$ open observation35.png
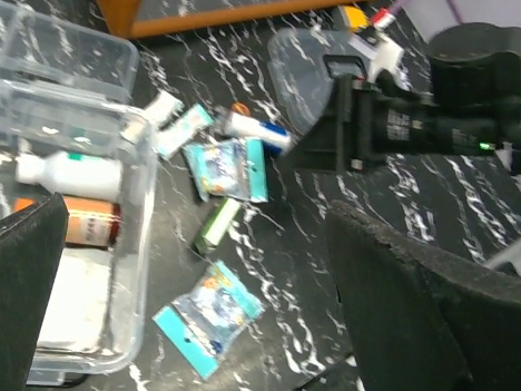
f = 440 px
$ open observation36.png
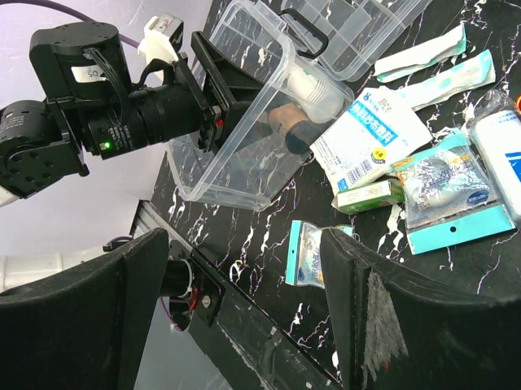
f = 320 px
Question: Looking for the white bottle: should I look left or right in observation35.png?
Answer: Left

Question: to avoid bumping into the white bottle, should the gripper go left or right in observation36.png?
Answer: Left

